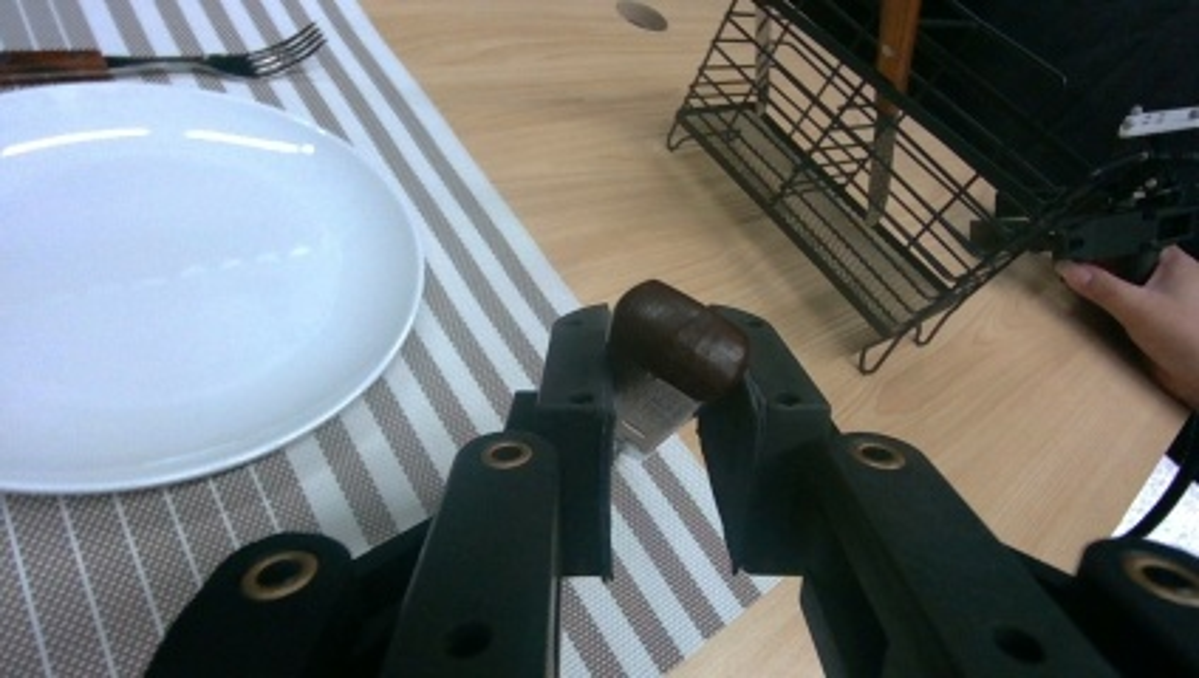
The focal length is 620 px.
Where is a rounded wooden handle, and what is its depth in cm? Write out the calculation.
Position in the image: (682, 340)
Endpoints: (618, 308), (739, 375)
Apparent span = √((739 - 618)² + (375 - 308)²) = 138 px
Actual span ≈ 1.9 cm
Depth = focal length · actual span / apparent span = 620 · 1.9 / 138 = 8.5 cm
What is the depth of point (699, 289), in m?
0.35
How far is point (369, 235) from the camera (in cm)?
28.6
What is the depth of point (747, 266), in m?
0.38
